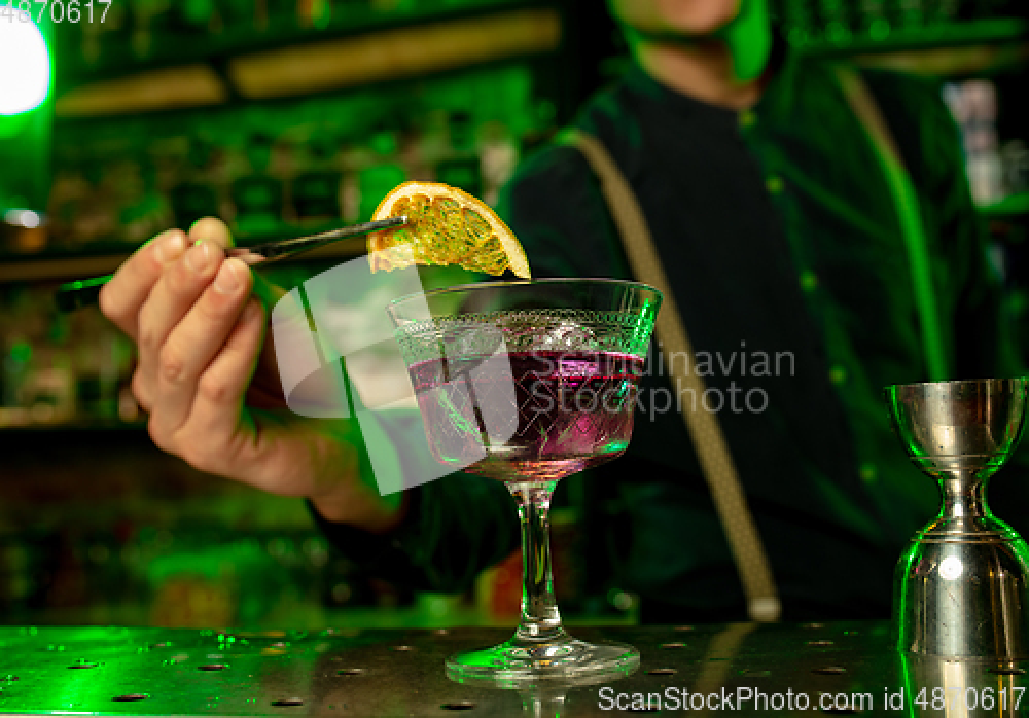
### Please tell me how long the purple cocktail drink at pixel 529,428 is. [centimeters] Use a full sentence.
Tip to tip, the purple cocktail drink at pixel 529,428 measures about 14.3 centimeters.

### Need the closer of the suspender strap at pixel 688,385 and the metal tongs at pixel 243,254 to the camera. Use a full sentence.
For the suspender strap at pixel 688,385 versus the metal tongs at pixel 243,254, closer to the camera is the metal tongs.

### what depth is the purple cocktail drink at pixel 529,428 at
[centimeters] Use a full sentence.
The camera is separated from the purple cocktail drink at pixel 529,428 by 44.8 centimeters.

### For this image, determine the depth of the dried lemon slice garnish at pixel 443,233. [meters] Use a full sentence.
The dried lemon slice garnish at pixel 443,233 sits 0.492 meters from the camera.

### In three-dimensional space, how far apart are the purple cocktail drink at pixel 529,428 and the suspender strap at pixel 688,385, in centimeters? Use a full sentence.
The direct distance between the purple cocktail drink at pixel 529,428 and the suspender strap at pixel 688,385 works out to 33.0 centimeters.

